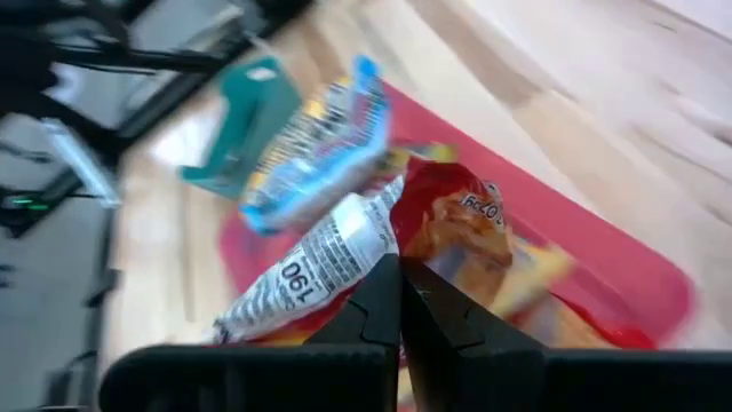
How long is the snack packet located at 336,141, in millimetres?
Approx. 106 millimetres.
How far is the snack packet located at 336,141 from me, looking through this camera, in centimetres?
Approx. 22.6 centimetres.
